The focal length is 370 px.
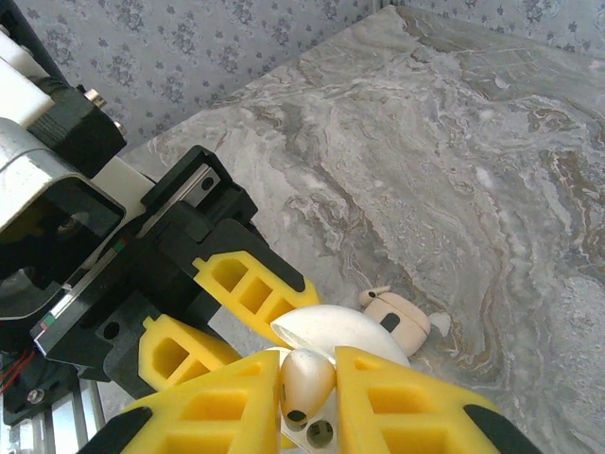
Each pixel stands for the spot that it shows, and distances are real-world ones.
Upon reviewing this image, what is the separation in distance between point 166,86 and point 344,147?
0.359m

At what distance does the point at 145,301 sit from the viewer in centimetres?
12.9

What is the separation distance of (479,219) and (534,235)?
0.050m

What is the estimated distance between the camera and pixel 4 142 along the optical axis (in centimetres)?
7.9

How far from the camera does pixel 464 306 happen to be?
0.320 m

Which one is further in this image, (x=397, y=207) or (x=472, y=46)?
(x=472, y=46)

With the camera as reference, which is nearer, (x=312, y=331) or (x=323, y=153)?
(x=312, y=331)

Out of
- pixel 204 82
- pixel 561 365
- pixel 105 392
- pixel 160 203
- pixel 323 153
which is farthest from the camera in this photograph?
pixel 204 82

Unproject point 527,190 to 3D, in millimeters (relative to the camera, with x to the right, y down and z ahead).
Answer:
(231, -38, 378)

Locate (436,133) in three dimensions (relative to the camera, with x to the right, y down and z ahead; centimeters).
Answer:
(16.7, -11.8, 46.3)

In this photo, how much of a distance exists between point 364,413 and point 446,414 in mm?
14

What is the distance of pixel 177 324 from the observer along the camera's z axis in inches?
4.94

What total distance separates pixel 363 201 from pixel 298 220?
0.078 meters

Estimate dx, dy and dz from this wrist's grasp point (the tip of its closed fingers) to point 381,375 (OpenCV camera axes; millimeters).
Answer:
(15, -5, -18)

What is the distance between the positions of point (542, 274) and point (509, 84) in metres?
0.294

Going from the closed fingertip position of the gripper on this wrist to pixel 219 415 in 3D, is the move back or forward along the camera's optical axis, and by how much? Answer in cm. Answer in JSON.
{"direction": "back", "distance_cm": 2.0}

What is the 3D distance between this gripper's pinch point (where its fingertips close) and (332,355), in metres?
0.007

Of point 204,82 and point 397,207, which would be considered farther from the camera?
point 204,82

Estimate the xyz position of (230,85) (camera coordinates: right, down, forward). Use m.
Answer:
(-0.141, -0.271, 0.704)

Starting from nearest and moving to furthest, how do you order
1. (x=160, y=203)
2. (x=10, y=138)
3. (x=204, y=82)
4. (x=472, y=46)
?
(x=10, y=138), (x=160, y=203), (x=472, y=46), (x=204, y=82)

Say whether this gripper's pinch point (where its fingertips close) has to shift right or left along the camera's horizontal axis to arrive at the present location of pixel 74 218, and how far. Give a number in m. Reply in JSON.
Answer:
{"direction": "left", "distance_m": 0.059}

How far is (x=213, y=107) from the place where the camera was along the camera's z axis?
637mm

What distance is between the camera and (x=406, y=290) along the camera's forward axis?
34.3 cm

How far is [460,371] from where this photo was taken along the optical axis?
289 millimetres

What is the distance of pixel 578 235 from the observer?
0.335 meters

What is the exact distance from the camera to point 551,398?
0.263 metres

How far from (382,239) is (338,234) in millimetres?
47
